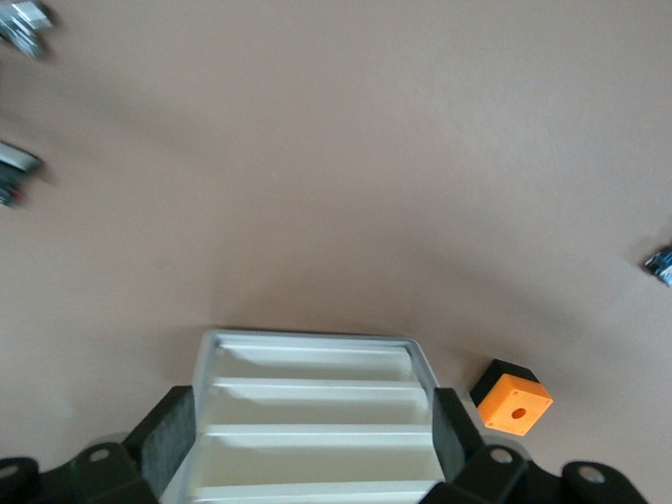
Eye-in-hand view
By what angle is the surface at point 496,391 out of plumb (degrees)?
3°
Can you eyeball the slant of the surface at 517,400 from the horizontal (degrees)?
7°
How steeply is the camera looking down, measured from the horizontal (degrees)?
63°
